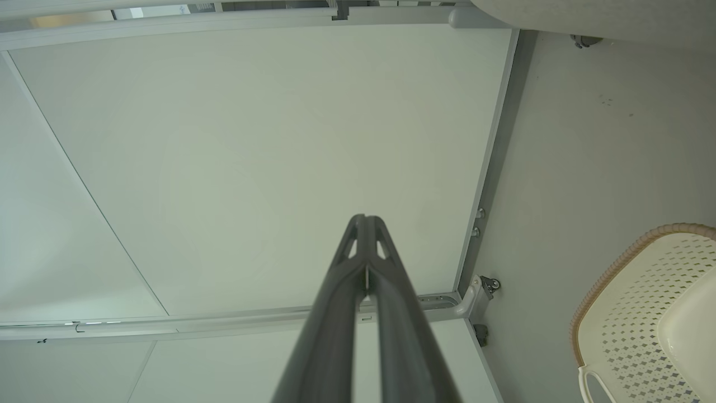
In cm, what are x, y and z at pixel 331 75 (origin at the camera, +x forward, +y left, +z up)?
(67.2, 6.3, 30.4)

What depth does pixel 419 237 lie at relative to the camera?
96.5 centimetres

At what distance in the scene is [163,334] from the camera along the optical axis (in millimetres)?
1025

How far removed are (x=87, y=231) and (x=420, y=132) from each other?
1078 millimetres

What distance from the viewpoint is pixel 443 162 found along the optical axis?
816 mm

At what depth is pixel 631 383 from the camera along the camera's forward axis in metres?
0.38

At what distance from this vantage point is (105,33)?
0.58m

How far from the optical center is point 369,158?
794mm

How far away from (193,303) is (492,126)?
1.22 m

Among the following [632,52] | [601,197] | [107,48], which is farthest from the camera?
[107,48]

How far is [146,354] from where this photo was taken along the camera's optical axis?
0.96 metres

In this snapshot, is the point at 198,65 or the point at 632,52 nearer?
the point at 632,52

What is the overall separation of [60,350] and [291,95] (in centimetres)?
130.6

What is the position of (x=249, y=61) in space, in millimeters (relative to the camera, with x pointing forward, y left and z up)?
(641, 254, 327)

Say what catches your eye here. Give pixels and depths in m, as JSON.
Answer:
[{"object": "basket", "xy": [643, 314], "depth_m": 0.391}]

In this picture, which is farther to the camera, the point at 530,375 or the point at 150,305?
the point at 150,305

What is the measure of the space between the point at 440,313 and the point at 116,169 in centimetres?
113.7

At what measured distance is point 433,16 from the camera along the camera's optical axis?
0.62 metres
